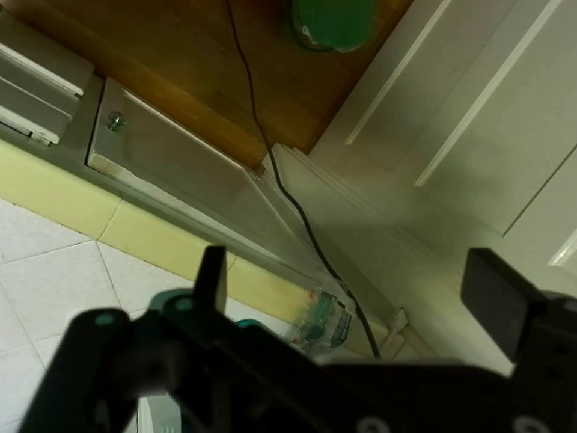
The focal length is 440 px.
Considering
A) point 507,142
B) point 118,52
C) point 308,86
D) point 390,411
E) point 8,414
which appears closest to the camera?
point 390,411

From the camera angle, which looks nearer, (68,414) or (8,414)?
(68,414)

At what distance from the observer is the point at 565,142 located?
0.846m

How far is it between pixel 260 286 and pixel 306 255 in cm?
21.9

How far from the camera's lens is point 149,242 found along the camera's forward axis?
0.507m

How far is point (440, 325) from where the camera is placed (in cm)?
72.4

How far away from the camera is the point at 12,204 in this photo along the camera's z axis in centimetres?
43.7

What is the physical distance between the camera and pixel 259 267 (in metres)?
0.579

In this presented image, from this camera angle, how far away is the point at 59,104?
2.156 ft

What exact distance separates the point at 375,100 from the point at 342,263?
2.308 ft

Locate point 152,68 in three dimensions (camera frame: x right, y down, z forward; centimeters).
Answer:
(-40.9, -44.4, 130.2)

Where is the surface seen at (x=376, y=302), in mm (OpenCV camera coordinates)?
(158, 155, 810)

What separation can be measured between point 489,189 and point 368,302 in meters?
0.373

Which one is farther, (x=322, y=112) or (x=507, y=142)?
(x=322, y=112)

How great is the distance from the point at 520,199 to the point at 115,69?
43.43 inches

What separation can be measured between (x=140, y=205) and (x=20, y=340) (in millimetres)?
214

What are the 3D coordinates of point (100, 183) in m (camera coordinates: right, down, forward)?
(-0.213, -0.037, 0.488)

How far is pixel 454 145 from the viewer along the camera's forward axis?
3.520 ft

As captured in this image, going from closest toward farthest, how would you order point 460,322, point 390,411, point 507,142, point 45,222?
point 390,411, point 45,222, point 460,322, point 507,142

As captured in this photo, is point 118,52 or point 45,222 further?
point 118,52

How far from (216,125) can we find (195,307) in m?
1.381

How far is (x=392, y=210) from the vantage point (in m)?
1.147

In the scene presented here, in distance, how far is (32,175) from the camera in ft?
1.421
